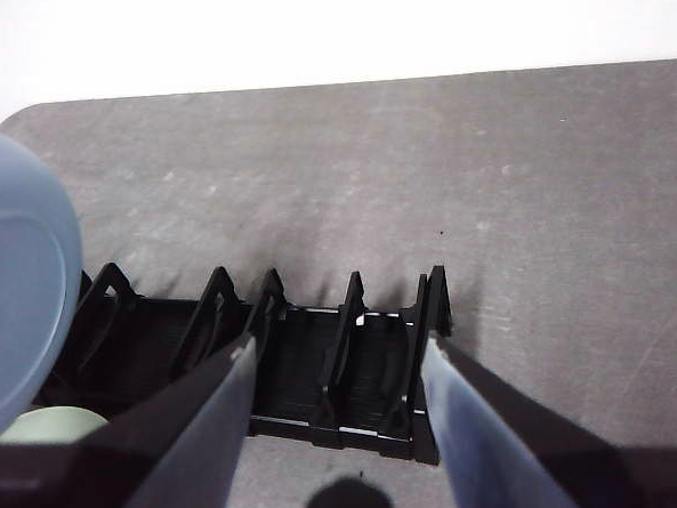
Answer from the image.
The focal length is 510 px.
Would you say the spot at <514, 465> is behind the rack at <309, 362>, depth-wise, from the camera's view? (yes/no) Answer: No
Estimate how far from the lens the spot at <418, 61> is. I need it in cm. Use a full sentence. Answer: The distance from the camera to the spot at <418, 61> is 69.4 cm.
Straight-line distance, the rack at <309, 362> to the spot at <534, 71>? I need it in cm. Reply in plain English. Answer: Straight-line distance, the rack at <309, 362> to the spot at <534, 71>: 47.9 cm.
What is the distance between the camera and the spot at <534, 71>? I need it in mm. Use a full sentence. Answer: The spot at <534, 71> has a depth from the camera of 653 mm.
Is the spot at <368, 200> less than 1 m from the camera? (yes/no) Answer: Yes
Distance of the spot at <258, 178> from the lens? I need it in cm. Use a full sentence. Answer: The spot at <258, 178> is at a depth of 63.5 cm.
